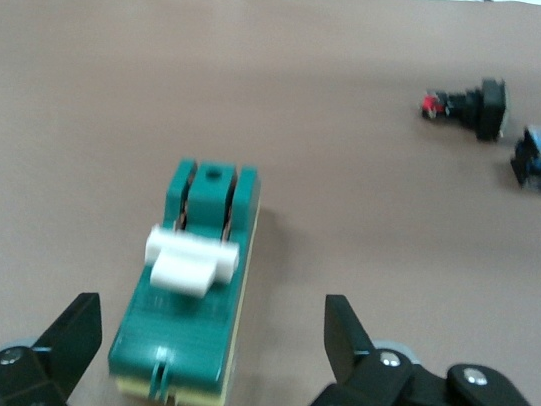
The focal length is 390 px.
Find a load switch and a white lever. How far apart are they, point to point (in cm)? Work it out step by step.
Load switch: pixel (192, 308), depth ~ 15.8 cm
White lever: pixel (192, 261), depth ~ 16.0 cm
Gap across the image ~ 1.9 cm
Depth gap = 16.0 - 15.8 = 0.2 cm
Straight-line distance = sqrt(gap across the image**2 + depth gap**2) = sqrt(1.9**2 + 0.2**2) = 1.9 cm
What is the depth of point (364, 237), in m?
0.228
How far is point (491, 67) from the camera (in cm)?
42.2
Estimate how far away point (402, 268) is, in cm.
21.1
